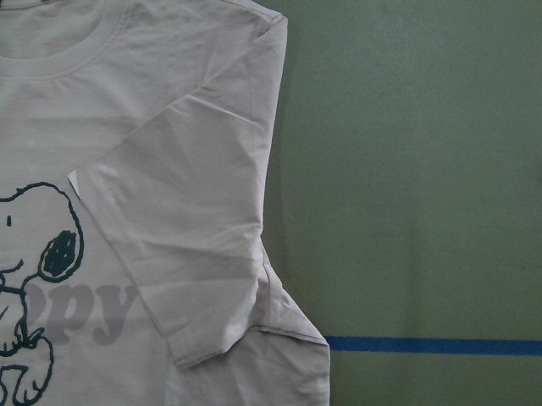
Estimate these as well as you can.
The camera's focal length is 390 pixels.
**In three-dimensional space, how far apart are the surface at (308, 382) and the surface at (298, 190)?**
approx 0.137 metres

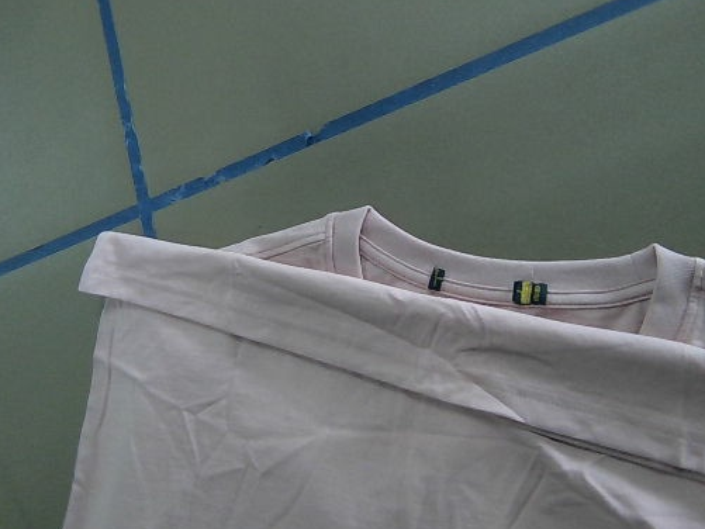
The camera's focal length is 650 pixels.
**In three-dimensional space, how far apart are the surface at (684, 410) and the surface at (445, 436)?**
approx 0.117 metres

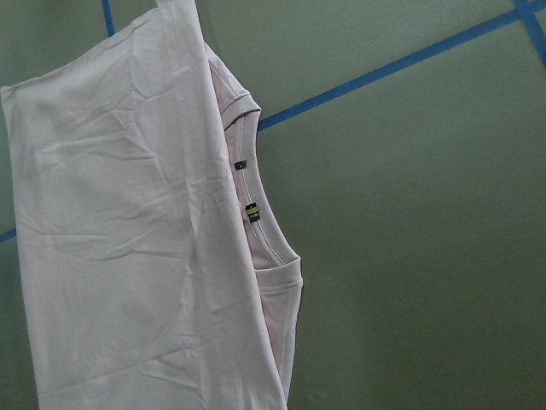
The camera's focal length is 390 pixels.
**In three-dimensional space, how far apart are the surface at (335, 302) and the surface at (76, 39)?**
approx 0.460 metres

